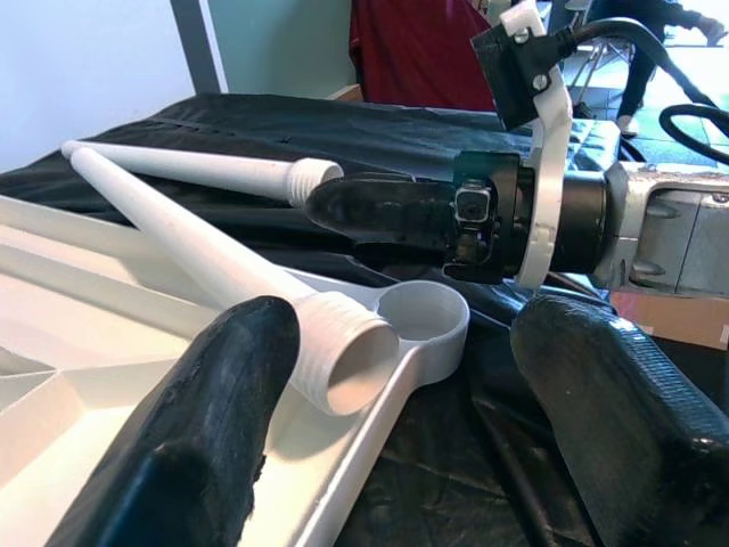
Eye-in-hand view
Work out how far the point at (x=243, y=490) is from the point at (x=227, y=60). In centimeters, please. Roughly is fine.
100 centimeters
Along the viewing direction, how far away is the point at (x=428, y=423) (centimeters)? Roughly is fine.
25 centimeters
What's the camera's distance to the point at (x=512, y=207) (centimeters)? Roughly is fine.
20 centimeters
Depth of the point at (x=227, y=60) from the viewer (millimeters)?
918 millimeters
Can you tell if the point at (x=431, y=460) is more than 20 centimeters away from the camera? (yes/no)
yes
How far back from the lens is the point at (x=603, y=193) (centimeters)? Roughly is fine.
20 centimeters
